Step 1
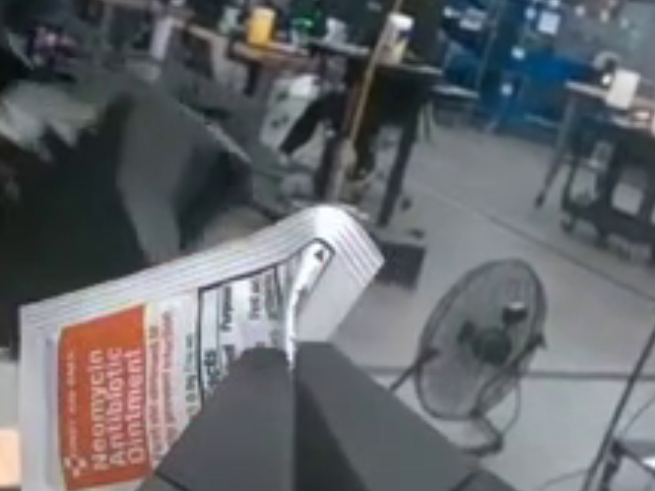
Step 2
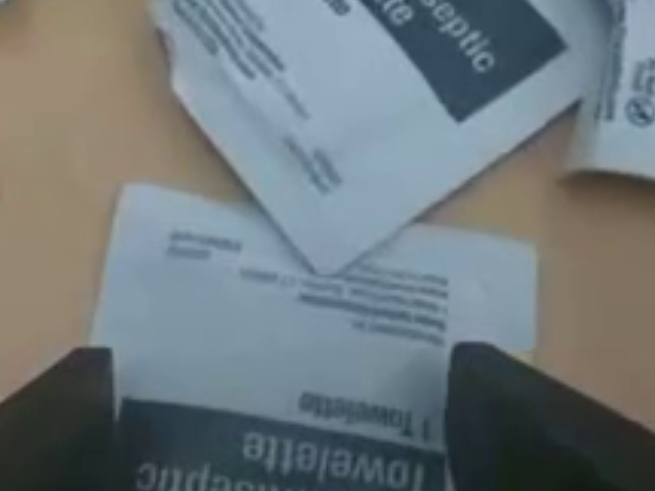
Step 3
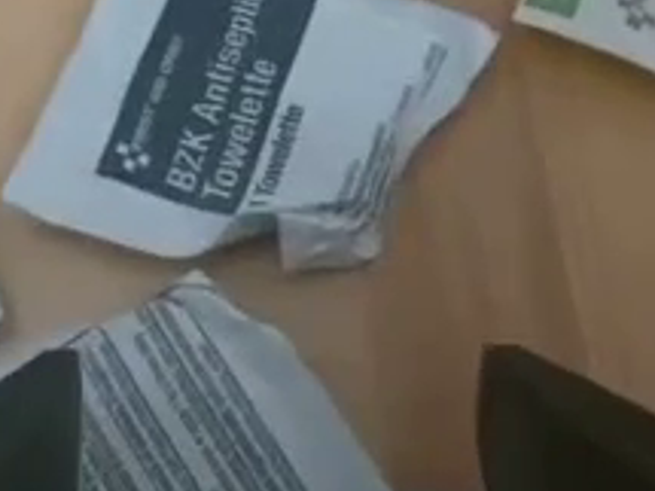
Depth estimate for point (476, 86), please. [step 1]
5.47 m from the camera.

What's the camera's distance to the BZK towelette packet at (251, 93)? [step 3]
Somewhere near 0.13 m.

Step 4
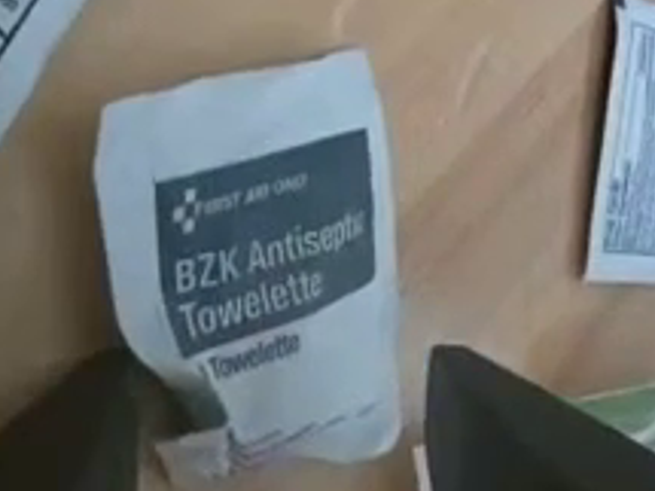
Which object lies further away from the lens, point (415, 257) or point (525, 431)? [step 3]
The more distant is point (415, 257).

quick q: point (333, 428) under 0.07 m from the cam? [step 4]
no

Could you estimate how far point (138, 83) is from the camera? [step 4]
It's roughly 0.10 m from the lens.

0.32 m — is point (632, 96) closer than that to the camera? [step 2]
yes

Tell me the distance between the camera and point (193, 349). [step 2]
The depth is 0.11 m.

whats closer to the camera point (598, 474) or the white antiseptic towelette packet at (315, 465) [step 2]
I'd say point (598, 474).

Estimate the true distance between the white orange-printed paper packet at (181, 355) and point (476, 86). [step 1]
They're about 5.47 m apart.

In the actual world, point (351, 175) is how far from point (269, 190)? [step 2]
Best guess: 0.01 m.

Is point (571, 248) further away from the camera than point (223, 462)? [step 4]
yes

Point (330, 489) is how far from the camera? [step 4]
Roughly 0.14 m.

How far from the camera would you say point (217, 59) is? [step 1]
It's 5.19 m away.

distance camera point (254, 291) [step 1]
0.12 m, roughly.

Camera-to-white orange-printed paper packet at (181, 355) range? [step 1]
Looks like 0.12 m.

